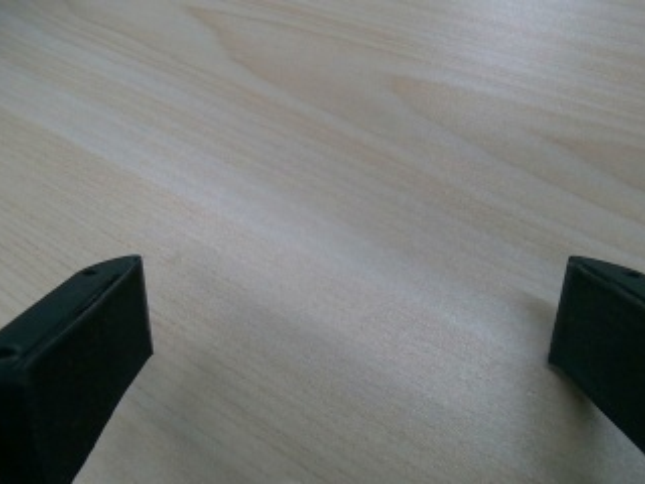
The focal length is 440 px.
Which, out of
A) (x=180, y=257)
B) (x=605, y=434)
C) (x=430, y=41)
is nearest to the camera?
(x=605, y=434)

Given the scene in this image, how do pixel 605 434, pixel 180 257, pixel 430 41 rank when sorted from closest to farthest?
pixel 605 434, pixel 180 257, pixel 430 41

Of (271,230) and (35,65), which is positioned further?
(35,65)

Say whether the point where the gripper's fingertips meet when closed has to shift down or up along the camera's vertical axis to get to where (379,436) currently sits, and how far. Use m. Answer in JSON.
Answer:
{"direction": "down", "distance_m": 0.036}

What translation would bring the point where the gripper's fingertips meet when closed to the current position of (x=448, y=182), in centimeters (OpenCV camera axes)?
(2.9, -2.3, 0.9)

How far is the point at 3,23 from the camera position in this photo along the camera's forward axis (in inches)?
6.86

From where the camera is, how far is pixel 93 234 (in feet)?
0.411

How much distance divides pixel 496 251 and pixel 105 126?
12.7 centimetres

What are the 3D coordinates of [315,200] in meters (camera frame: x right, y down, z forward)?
(-0.002, -0.012, 0.123)

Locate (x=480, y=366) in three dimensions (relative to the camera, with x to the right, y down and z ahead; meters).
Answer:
(0.036, 0.028, 0.100)

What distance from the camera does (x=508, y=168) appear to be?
0.397 ft

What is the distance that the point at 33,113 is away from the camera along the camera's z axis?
15.0 cm

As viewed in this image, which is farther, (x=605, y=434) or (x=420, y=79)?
(x=420, y=79)

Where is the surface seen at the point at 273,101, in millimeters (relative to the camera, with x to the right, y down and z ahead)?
(-16, -45, 141)

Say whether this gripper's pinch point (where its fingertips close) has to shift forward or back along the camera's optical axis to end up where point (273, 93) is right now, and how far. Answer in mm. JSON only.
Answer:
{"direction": "forward", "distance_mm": 29}

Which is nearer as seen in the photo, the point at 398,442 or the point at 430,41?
the point at 398,442

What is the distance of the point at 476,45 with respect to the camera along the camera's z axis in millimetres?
142

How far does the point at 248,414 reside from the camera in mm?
100

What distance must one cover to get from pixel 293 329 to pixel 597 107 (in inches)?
4.18

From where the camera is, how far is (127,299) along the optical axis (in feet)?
0.253

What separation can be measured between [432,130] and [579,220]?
4.6cm

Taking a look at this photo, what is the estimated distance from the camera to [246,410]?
10.0 cm

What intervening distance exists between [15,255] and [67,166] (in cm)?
3.2

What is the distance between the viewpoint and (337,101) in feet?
0.452

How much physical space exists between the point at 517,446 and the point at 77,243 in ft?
0.407

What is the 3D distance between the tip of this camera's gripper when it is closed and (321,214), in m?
0.017

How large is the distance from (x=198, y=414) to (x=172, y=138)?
84 mm
